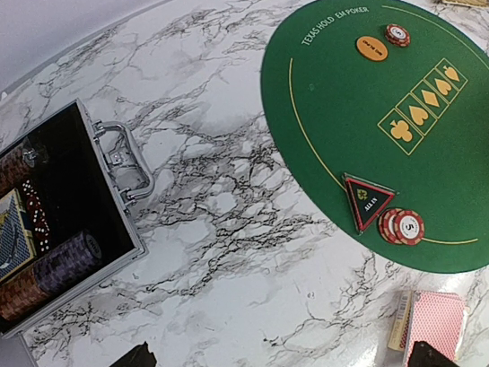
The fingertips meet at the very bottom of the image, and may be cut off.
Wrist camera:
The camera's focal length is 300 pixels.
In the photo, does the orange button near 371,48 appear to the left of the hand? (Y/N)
N
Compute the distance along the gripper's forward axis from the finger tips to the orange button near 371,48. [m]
Roughly 0.395 m ahead of the tips.
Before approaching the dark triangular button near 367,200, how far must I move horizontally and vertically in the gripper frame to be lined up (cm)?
Go 9.7 cm right and 4.1 cm down.
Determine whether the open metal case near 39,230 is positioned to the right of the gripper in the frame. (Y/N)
N
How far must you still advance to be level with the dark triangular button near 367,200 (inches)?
9.3 in ahead.
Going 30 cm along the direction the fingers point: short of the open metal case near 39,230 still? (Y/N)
N
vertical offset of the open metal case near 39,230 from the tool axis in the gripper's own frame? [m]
Shift 0.043 m down.
